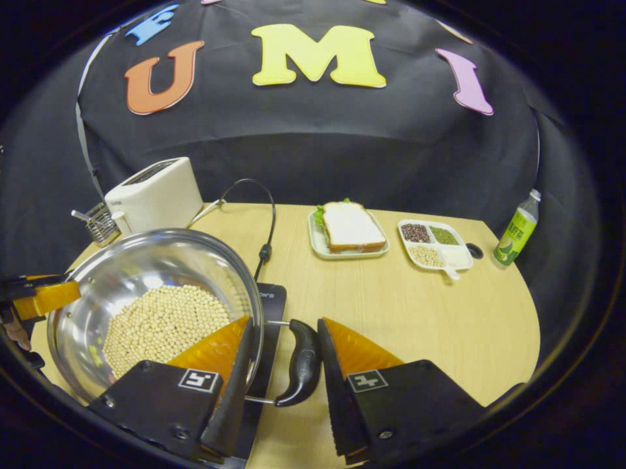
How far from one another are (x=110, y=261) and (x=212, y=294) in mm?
161

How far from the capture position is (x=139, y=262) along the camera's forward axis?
201 millimetres

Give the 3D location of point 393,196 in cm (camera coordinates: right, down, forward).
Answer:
(26.1, -13.8, 63.1)

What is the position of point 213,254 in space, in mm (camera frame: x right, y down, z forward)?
(-101, 23, 198)

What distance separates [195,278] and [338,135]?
527 millimetres

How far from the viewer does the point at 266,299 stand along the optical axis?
0.235 m

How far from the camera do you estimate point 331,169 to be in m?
0.585

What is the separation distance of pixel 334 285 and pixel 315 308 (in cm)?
5.6

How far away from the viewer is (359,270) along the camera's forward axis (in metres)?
0.350

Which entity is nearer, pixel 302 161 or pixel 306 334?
pixel 306 334

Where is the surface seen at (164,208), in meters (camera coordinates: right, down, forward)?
(-0.287, -0.062, 0.334)

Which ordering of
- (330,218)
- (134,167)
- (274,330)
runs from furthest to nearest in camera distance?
(134,167), (330,218), (274,330)

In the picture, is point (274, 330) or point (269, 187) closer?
point (274, 330)

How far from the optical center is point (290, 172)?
0.595m

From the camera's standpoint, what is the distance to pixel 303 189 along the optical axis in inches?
24.79

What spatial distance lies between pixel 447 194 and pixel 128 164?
3.567ft

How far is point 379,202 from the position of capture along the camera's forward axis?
64.9 cm

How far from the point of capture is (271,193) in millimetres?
638

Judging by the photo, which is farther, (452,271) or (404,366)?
(452,271)

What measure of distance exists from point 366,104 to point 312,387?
0.646 m

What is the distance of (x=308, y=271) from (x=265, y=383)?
0.714 feet

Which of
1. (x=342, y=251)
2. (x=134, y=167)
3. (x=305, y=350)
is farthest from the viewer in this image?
(x=134, y=167)

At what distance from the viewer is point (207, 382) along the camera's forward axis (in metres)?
0.055
